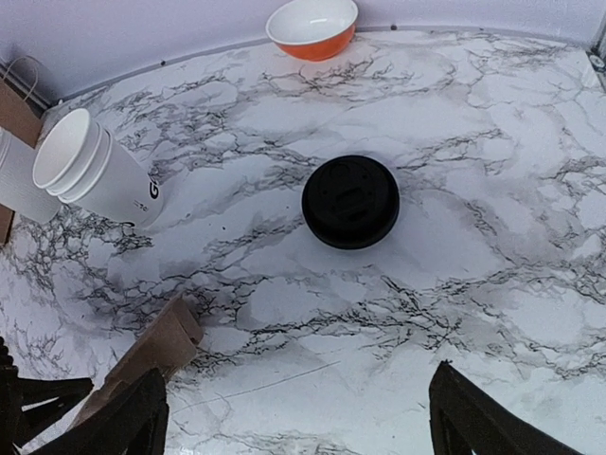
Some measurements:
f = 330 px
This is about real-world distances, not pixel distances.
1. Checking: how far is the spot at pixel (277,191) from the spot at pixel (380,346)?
180 millimetres.
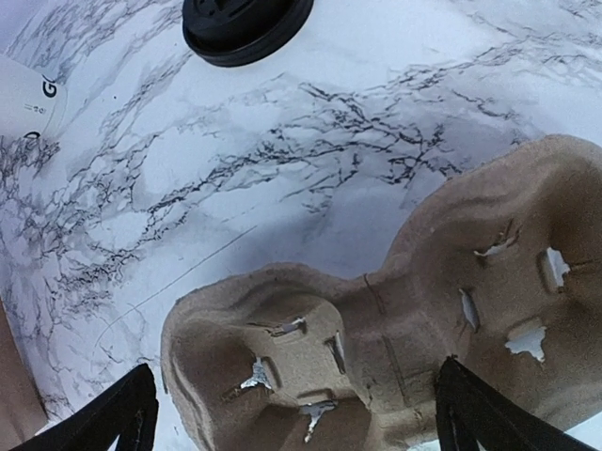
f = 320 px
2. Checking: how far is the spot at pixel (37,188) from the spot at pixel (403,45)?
368 millimetres.
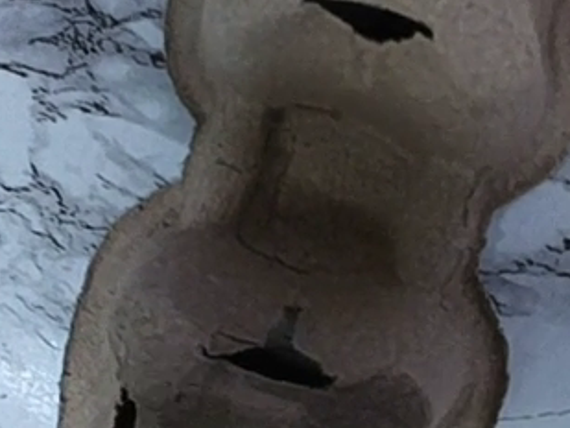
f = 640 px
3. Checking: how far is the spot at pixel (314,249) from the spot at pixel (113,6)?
82 millimetres.
